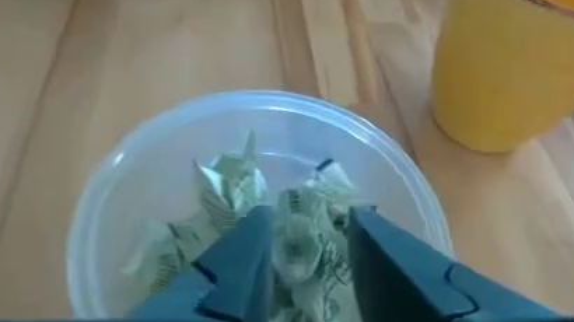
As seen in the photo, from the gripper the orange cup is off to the right.
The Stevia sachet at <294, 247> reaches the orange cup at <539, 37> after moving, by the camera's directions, 10.5 centimetres to the right, 7.6 centimetres up and 5.6 centimetres forward.
